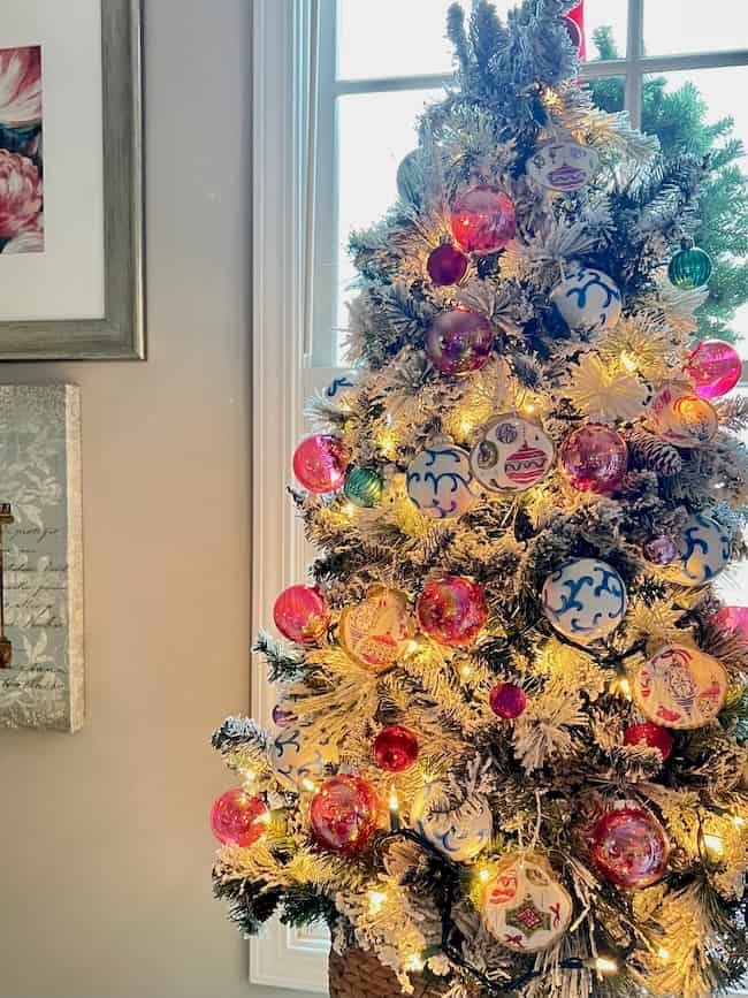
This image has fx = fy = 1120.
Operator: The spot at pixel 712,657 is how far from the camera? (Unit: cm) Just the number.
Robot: 109.7
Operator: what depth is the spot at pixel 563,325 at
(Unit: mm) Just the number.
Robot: 1096
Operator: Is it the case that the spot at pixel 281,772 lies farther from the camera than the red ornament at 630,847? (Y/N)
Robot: Y.
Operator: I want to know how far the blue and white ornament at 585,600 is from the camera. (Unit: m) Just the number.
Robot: 1.046
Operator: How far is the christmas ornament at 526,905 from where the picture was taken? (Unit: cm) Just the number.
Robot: 105.1
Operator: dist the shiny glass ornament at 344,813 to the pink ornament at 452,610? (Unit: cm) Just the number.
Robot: 23.4
